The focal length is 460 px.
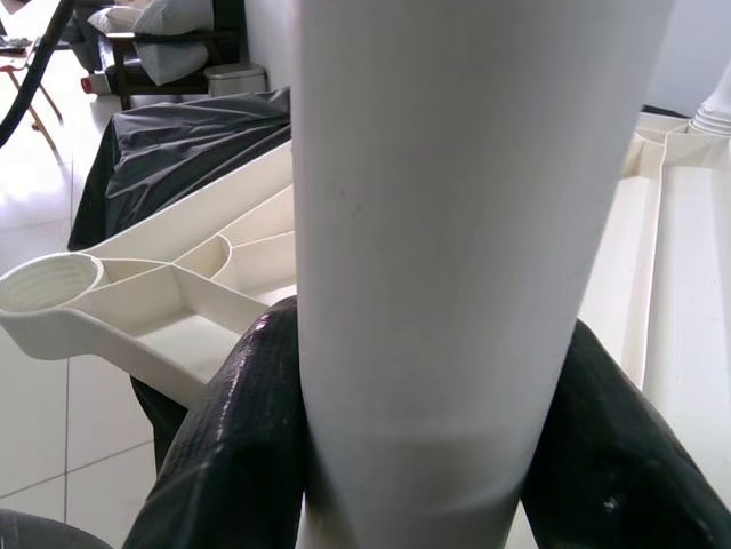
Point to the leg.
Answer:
(457, 228)

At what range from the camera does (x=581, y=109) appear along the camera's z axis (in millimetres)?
49

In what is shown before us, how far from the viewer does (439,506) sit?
0.060m

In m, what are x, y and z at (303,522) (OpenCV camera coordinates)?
(-0.010, 0.041, 0.074)

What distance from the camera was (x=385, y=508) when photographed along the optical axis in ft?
0.202

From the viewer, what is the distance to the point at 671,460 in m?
0.056

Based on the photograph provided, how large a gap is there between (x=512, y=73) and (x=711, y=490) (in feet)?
0.181

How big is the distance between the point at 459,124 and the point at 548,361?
30 millimetres

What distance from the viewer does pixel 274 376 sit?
6.2 centimetres

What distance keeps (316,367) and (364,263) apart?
1.6 centimetres

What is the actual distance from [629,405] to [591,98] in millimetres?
38

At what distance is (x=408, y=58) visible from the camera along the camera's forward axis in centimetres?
4.7

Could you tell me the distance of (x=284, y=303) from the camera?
7.8 cm

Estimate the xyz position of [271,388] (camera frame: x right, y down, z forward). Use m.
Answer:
(-0.012, 0.016, 0.061)

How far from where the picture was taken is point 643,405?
61 mm
